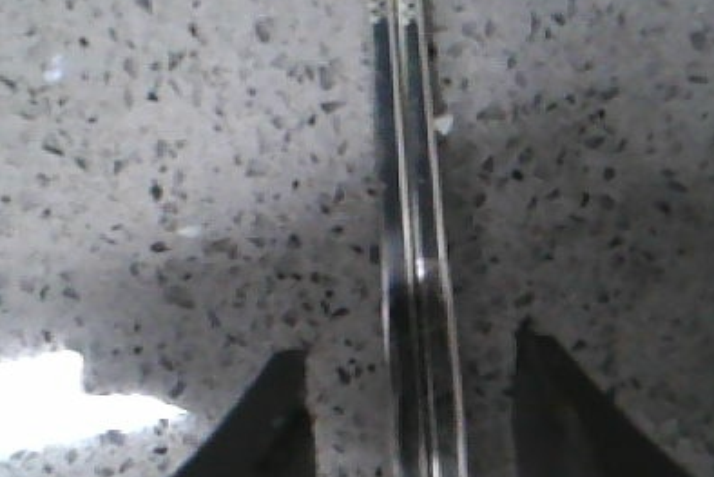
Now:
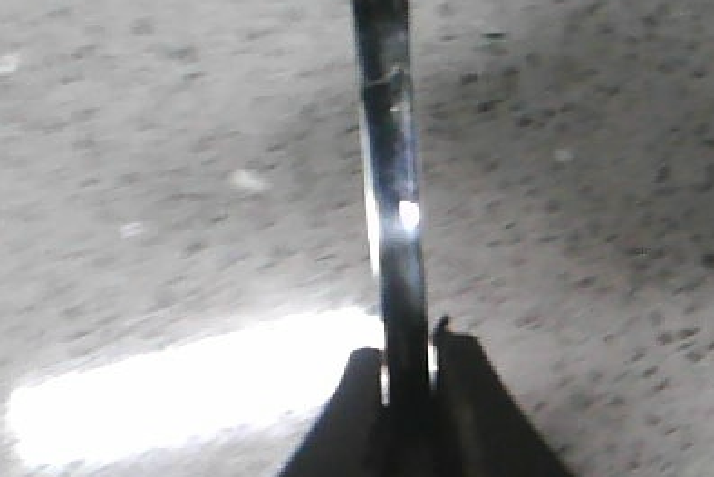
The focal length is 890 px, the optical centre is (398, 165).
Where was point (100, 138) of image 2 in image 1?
[186, 185]
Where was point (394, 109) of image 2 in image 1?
moved
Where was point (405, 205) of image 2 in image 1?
moved
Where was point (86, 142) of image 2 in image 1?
[164, 189]
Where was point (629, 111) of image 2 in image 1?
out of view
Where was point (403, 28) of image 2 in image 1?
moved
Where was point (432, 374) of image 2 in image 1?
on the gripper
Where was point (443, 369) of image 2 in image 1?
on the gripper
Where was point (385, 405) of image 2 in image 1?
on the gripper
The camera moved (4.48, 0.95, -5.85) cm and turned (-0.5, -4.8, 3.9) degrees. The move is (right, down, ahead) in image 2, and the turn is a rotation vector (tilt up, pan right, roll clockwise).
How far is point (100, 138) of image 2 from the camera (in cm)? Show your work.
Same point in image 1: (186, 185)
Lens distortion: small
With the camera's turn undone = (186, 185) rotated by (0.5, 4.8, -3.9) degrees = (265, 189)
Disparity in x = 265 − 100 = 165 px
Pixels from centre = 265 − 398 = -133 px
Depth = (focal length × move right − pixels from centre × move ahead) / disparity = (890 × 4.48 − (-133) × (-5.85)) / 165 = (3987.2 − 778.05) / 165 = 3209.15 / 165 = 19.4 cm
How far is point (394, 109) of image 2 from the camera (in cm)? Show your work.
Same point in image 1: it moved, so can't triangulate
Depth by eye ≈ 9.1 cm
